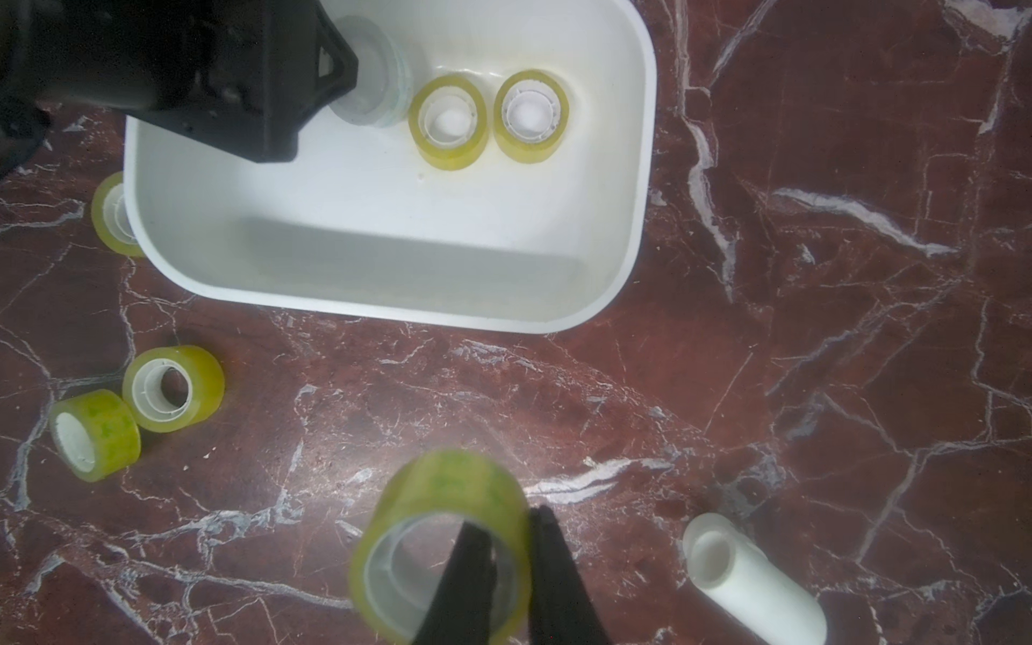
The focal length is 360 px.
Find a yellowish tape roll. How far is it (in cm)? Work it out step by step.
Position in the image: (159, 415)
Edges: (159, 348), (187, 425)
Size in pixels = √((187 − 159)² + (425 − 348)²) = 82 px
Real size ≈ 4.6 cm
Distance = focal length × real size / size in pixels = 360 × 4.6 / 82 = 20.2 cm
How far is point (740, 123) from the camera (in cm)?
24.2
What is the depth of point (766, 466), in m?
0.246
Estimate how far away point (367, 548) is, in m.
0.081
